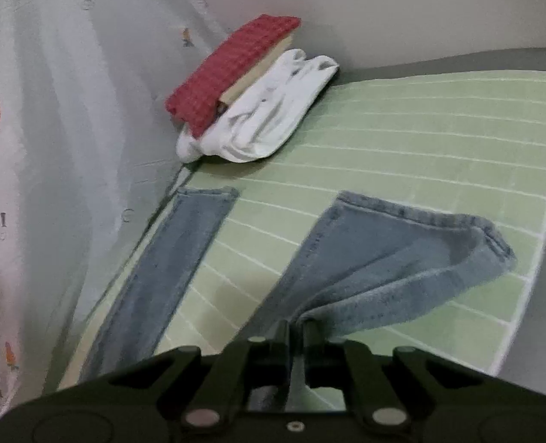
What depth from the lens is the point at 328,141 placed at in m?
0.44

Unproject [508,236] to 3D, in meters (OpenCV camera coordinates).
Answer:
(0.181, 0.008, 0.199)

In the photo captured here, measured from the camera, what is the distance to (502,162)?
0.777ft

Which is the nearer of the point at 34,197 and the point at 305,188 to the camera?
the point at 305,188

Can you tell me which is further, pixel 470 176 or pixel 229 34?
pixel 229 34

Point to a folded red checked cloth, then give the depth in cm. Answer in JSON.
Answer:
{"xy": [232, 74], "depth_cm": 43.1}

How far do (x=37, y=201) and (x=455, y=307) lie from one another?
673mm

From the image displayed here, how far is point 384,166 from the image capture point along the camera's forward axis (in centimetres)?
33.6

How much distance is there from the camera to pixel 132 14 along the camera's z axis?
52.4 cm

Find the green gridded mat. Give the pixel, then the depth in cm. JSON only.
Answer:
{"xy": [442, 130], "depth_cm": 31.2}

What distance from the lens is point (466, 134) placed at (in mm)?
285

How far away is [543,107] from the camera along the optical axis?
9.15 inches

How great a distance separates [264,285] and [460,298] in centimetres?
20.1

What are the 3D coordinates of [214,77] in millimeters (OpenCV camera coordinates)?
(-92, -221, 449)

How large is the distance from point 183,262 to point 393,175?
329 mm

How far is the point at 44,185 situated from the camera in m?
0.50

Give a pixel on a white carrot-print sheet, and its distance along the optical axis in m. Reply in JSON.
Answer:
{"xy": [34, 143], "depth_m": 0.473}

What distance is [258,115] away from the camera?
444 millimetres

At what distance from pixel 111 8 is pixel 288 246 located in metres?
0.61

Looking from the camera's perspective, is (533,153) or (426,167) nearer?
(533,153)
